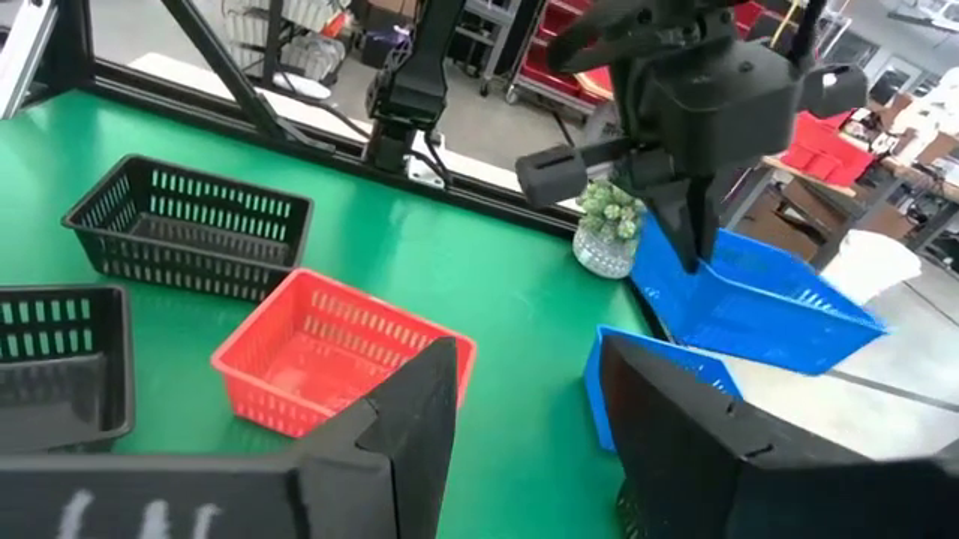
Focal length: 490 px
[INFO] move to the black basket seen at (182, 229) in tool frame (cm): 27.5 left, 5.8 down and 31.8 forward
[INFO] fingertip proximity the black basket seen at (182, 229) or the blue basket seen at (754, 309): blue basket
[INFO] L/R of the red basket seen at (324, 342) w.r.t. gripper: left
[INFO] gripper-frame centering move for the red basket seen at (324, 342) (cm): 13.6 left and 13.2 down
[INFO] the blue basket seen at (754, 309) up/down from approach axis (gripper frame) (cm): 7.1 down
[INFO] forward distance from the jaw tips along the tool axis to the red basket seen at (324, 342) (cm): 24.9
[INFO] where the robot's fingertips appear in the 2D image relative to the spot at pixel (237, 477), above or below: above
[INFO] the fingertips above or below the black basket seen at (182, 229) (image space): below
